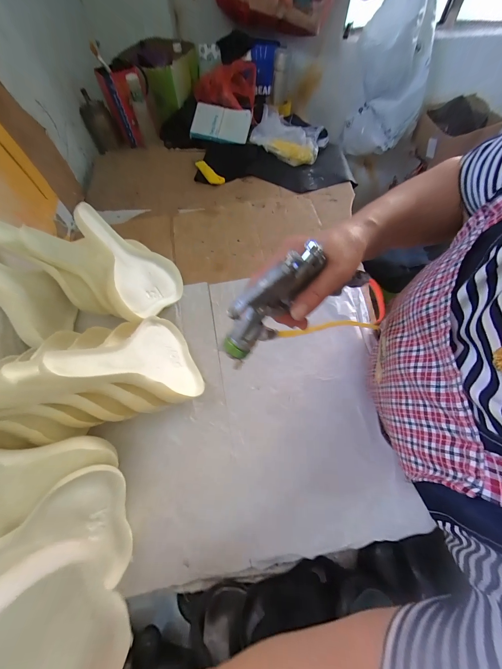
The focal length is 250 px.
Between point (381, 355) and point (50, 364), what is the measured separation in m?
0.453

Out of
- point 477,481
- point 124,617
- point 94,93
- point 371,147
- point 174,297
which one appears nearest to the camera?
point 477,481

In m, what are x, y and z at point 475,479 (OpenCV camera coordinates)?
(0.156, 0.100, 0.173)

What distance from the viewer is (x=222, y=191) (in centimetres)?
79.1

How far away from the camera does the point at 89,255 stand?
0.537 meters

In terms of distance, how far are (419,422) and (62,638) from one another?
1.381 feet

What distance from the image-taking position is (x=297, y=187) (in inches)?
31.33

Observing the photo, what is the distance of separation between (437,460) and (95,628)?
0.395 meters

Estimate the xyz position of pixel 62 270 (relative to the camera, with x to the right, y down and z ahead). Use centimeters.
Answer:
(-39.2, -13.3, 51.8)

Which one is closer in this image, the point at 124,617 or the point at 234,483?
the point at 124,617

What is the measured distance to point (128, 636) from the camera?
289 mm

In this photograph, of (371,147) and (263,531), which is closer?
(263,531)

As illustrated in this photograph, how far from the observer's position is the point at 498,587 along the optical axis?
149mm

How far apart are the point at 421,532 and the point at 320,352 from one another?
1.167ft

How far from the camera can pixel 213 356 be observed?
567mm

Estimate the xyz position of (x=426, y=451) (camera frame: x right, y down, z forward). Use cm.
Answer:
(15.6, 10.4, 22.0)

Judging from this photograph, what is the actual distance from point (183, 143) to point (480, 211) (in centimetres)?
105.5

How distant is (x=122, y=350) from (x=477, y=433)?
1.559 ft

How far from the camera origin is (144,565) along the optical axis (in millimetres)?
419

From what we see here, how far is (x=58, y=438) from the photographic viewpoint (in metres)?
0.428

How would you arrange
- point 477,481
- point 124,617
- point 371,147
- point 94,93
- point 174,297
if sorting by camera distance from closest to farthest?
point 477,481 < point 124,617 < point 174,297 < point 94,93 < point 371,147

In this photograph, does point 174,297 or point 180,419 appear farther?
point 174,297

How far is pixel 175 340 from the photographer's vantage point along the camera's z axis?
552mm
